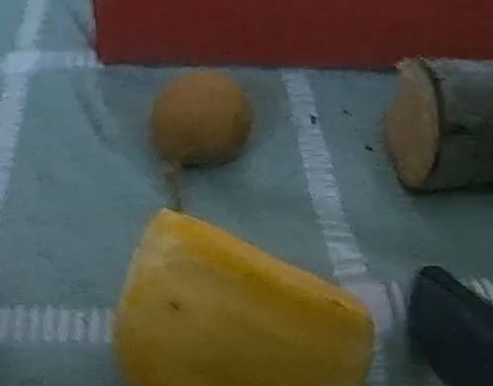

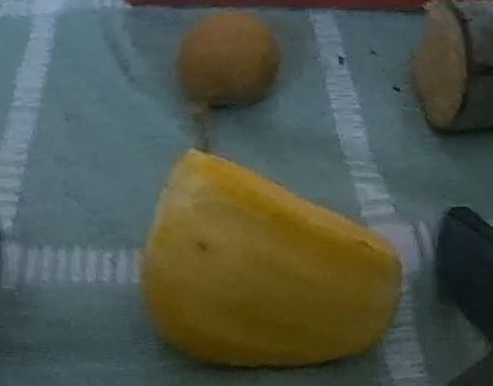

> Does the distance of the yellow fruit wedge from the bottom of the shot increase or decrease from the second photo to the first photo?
Decrease.
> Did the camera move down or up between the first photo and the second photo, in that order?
Down.
